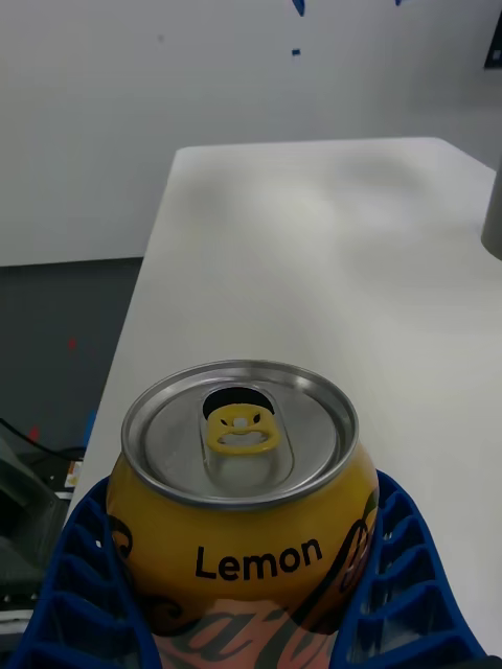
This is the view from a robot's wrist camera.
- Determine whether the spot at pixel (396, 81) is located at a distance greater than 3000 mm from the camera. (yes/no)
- No.
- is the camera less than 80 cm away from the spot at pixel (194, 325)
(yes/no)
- Yes.
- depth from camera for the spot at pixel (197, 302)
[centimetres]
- 43.3 cm.
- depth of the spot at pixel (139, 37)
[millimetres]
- 1596 mm.
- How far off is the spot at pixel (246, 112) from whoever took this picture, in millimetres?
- 1801 mm.
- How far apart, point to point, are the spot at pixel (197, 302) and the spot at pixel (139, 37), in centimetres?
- 167.5 cm.
